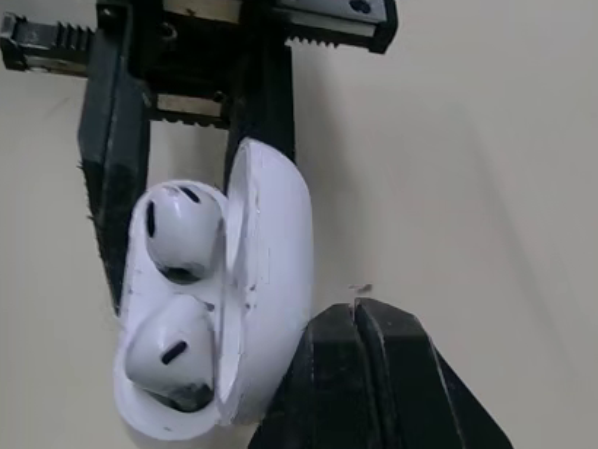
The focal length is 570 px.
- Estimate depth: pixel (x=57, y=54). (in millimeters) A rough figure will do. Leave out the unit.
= 146
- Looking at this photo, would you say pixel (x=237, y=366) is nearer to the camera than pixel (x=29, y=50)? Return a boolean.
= True
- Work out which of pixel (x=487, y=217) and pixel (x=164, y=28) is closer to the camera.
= pixel (x=164, y=28)
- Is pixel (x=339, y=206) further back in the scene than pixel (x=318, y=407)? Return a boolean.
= True
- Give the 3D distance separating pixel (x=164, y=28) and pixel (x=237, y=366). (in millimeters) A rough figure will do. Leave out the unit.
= 98
